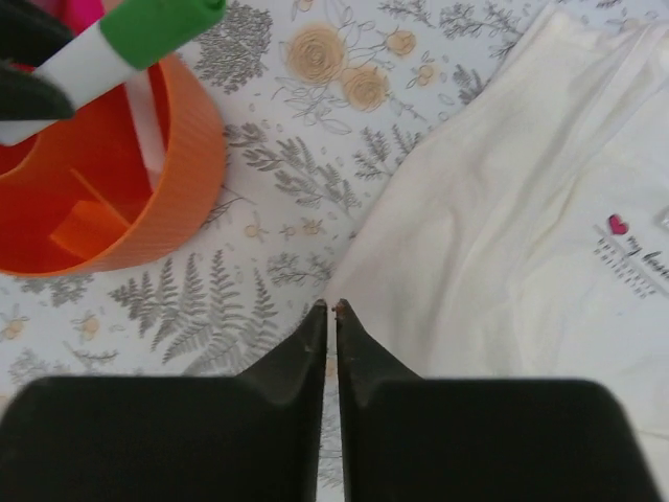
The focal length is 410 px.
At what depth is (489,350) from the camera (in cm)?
24.3

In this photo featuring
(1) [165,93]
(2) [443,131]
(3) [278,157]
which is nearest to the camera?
(1) [165,93]

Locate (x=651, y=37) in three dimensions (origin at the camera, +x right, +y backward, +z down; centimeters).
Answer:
(16.8, -21.6, -11.6)

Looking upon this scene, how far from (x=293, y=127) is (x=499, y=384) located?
269mm

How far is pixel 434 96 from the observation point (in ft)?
0.891

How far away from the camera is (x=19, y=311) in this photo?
30.4 cm

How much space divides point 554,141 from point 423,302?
4.80 inches

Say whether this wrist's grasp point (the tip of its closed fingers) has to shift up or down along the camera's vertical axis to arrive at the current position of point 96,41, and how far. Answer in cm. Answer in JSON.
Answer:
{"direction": "up", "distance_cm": 6.8}

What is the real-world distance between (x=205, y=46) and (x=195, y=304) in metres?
0.182

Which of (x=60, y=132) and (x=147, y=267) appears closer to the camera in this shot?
(x=60, y=132)

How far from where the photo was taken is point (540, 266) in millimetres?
248

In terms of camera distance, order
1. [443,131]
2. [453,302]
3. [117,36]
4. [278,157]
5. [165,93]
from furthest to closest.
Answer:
[278,157] > [443,131] > [453,302] > [165,93] > [117,36]

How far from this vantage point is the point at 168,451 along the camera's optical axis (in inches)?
1.23

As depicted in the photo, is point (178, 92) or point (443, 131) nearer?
point (178, 92)

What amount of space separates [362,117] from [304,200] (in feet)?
0.222

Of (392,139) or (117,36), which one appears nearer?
(117,36)

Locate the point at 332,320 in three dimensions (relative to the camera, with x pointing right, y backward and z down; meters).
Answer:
(-0.001, -0.255, 0.040)

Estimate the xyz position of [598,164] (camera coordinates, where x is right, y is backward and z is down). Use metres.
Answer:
(0.156, -0.240, -0.054)

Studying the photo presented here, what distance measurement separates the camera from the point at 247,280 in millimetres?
287

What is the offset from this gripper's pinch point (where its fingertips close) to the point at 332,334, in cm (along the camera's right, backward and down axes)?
(0.0, -11.3, 3.1)

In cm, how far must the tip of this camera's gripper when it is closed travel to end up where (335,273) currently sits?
10.6

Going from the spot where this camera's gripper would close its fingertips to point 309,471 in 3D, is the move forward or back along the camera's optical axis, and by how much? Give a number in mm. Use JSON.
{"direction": "back", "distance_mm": 78}

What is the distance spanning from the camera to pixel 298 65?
0.280 m

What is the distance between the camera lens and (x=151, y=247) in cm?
22.6

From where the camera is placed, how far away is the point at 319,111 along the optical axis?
0.279m

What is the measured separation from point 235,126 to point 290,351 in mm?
228

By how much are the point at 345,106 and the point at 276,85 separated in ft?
0.165
